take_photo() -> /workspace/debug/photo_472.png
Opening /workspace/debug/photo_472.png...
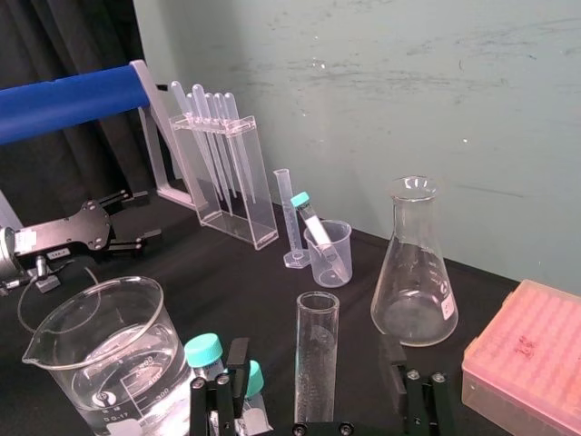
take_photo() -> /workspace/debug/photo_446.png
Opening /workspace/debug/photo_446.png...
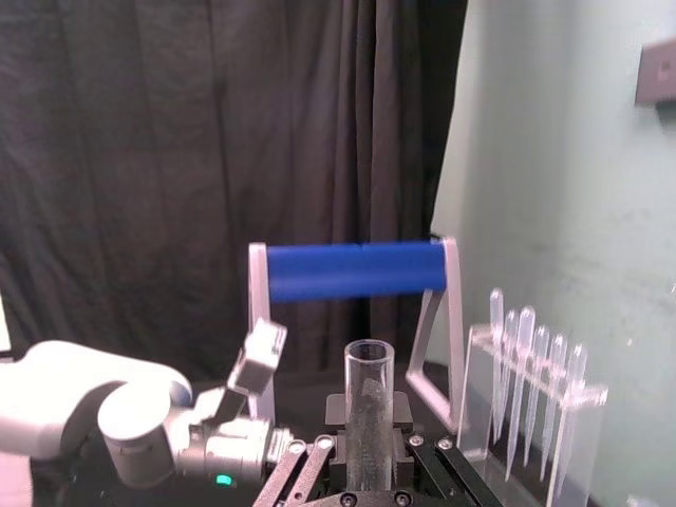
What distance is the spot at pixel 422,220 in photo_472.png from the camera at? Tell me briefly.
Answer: Approximately 296 millimeters.
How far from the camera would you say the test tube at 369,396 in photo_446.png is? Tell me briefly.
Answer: Looks like 145 millimeters.
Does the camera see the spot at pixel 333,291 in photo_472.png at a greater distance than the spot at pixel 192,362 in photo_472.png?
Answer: Yes
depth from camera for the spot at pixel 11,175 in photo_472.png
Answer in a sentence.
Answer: That's 1016 millimeters.
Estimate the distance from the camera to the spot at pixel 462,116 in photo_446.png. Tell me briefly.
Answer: 1258 millimeters, roughly.
